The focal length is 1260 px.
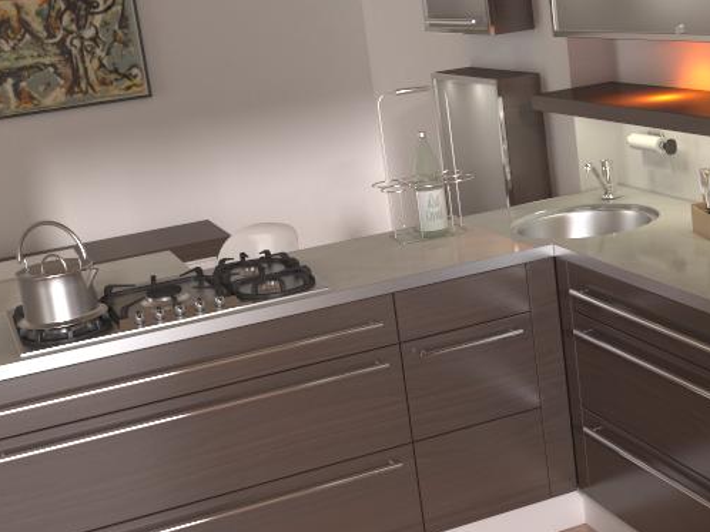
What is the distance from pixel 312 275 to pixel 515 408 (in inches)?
27.3

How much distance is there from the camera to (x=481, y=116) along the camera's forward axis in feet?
14.6

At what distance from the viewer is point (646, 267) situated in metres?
3.15

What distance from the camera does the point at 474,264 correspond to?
3465mm

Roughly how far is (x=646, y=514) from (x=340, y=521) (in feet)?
2.72

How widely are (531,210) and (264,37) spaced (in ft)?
8.54

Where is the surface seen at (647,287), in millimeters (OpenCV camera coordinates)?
(722, 53, 3070)

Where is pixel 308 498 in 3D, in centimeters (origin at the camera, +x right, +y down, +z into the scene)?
(-12, 62, 343)

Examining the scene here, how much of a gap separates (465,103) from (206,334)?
5.56 ft

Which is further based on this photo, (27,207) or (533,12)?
(27,207)

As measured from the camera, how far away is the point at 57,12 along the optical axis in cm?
590

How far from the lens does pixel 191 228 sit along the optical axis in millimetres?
6083

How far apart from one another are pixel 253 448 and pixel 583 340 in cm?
94

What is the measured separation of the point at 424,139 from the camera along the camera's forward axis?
3756 millimetres

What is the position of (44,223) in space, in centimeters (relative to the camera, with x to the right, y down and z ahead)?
(-77, -11, 324)

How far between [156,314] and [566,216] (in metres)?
1.40

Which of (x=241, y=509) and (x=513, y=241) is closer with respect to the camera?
(x=241, y=509)

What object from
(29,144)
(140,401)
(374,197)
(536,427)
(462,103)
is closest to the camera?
(140,401)

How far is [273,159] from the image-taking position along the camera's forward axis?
636 centimetres

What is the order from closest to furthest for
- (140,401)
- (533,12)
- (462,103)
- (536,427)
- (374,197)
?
(140,401), (536,427), (533,12), (462,103), (374,197)

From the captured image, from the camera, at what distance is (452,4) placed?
4.50 metres

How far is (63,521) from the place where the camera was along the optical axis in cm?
323

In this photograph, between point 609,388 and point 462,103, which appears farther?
point 462,103
